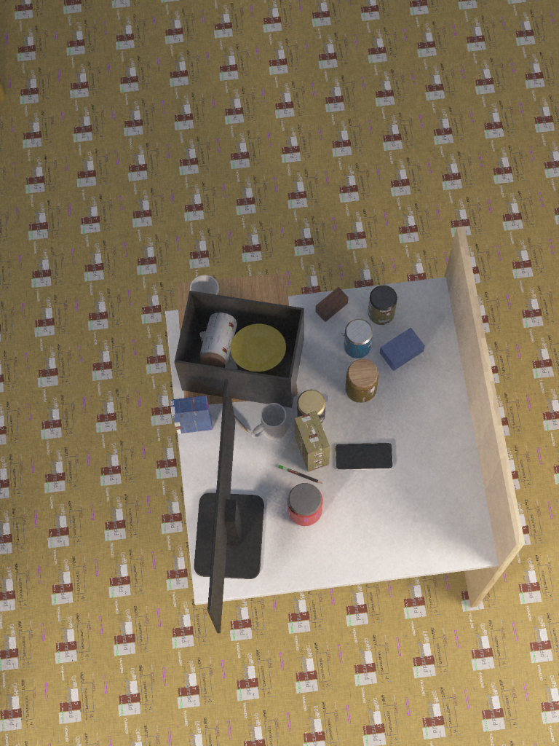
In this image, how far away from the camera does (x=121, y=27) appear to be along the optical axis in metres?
4.566

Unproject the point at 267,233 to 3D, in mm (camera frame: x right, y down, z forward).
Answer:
(-40, -465, 4282)

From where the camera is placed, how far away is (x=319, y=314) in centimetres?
351.0

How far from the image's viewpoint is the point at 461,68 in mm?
4481

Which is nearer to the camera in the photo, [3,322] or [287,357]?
[287,357]

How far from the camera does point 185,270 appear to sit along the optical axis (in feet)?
13.920

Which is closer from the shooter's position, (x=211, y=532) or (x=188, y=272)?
(x=211, y=532)

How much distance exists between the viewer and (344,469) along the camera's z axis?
11.055ft

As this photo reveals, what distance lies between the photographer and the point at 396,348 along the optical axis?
3.442m

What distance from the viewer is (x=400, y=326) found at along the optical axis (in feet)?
11.519

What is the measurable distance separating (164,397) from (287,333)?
761mm

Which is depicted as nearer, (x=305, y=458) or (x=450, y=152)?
(x=305, y=458)

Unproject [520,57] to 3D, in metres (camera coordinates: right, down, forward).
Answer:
(0.844, -1.103, 4.492)

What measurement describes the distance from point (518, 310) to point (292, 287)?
740 millimetres

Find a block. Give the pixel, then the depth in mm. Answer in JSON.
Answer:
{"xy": [402, 349], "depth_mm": 3441}

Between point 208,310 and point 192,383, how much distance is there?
199 mm

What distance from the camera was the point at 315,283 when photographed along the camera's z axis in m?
4.218

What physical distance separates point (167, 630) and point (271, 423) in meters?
0.828

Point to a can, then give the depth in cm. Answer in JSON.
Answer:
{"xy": [382, 304], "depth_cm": 341.4}
